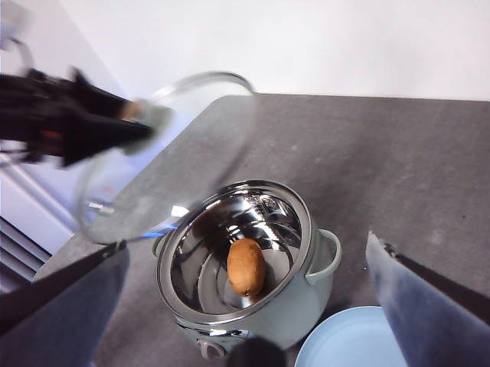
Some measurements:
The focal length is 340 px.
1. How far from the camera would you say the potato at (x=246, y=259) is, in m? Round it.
Approximately 0.49 m
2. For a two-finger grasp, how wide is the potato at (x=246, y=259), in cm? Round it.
Approximately 5 cm
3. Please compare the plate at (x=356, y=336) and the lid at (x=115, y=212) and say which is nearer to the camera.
The lid
